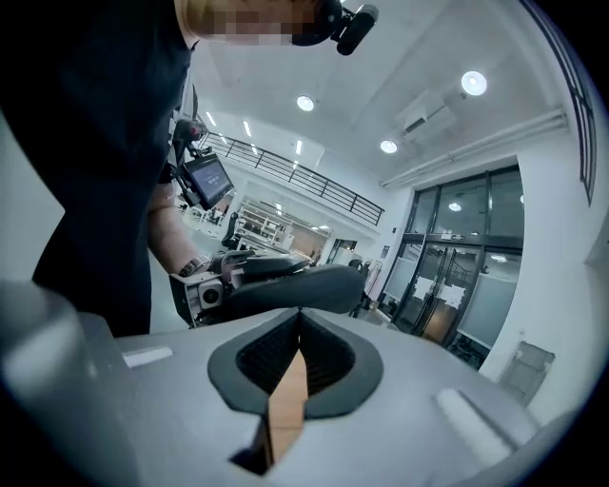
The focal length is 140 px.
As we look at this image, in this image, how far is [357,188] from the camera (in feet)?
14.876

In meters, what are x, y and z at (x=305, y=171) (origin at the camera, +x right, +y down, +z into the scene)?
(0.135, -2.218, 4.503)

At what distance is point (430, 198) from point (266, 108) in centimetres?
540.7

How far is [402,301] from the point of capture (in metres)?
2.992

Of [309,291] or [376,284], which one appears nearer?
[309,291]

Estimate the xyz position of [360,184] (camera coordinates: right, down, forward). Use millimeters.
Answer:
(1986, -1865, 4537)

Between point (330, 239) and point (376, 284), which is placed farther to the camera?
point (330, 239)

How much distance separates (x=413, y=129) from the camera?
2.277 m

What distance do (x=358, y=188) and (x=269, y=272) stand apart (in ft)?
16.733

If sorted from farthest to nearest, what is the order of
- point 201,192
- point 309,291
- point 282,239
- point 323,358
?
point 282,239
point 201,192
point 309,291
point 323,358

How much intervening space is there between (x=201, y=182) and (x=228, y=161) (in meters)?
5.026

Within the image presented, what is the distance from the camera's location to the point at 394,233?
3.803 meters

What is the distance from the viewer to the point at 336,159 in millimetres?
4439

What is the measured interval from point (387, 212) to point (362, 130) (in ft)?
8.753

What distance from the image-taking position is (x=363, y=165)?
172.54 inches

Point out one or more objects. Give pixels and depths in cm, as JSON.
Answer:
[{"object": "case", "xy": [304, 284], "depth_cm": 12.9}]

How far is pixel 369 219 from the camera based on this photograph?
457.2 cm

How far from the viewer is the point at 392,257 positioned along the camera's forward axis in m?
3.690
